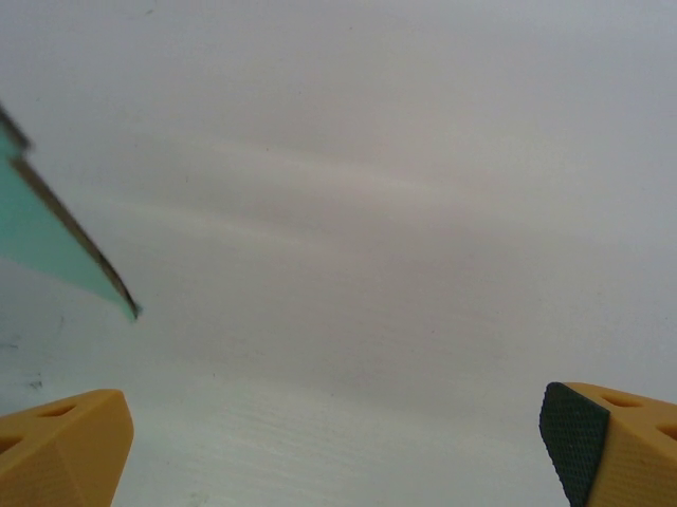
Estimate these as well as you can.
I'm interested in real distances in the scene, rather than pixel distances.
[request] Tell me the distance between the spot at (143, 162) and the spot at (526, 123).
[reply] I get 19.2 cm.
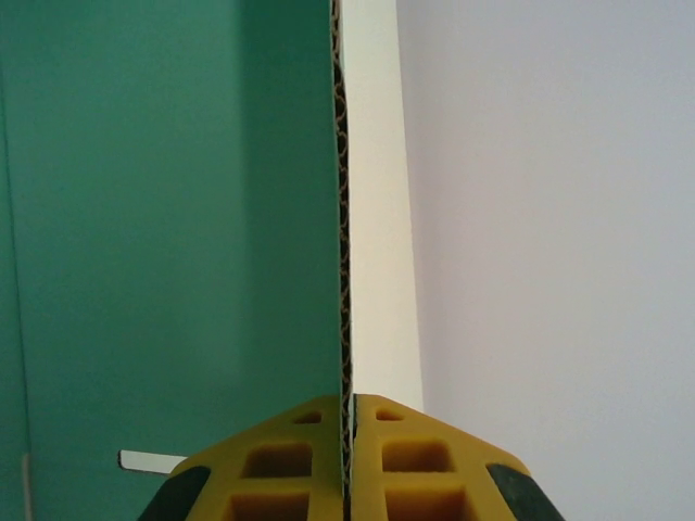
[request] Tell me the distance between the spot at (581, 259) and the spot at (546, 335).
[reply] I get 8.8 cm.
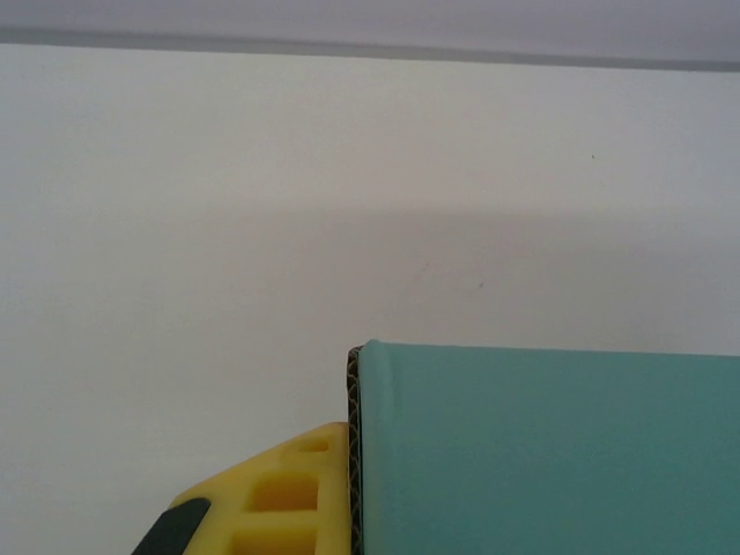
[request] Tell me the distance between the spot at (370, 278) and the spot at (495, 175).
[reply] I get 13.6 cm.
